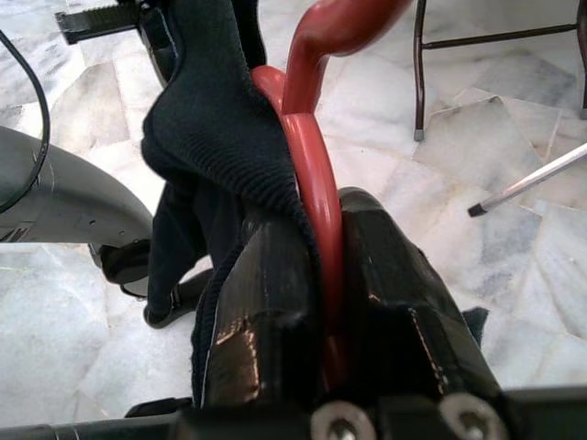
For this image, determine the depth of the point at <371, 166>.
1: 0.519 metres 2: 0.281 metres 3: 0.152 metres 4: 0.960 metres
4
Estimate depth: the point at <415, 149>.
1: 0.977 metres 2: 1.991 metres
1
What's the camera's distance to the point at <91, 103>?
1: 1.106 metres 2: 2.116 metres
1
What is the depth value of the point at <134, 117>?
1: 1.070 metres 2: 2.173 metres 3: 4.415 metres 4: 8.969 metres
1
